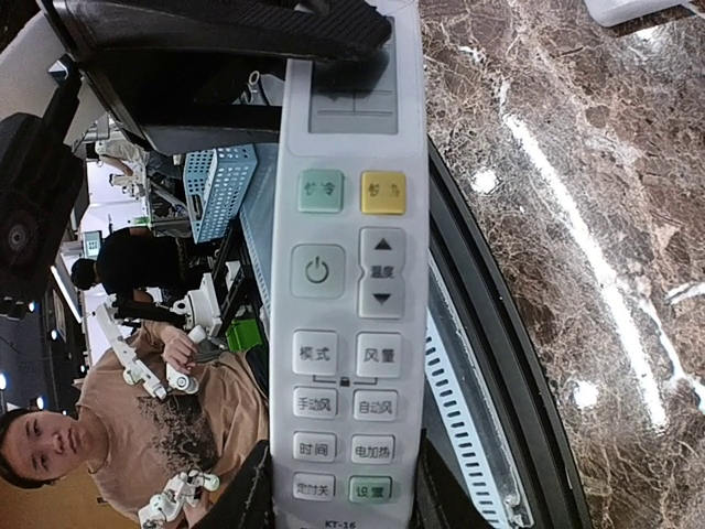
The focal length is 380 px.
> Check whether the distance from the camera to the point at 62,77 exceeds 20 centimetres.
Nope.
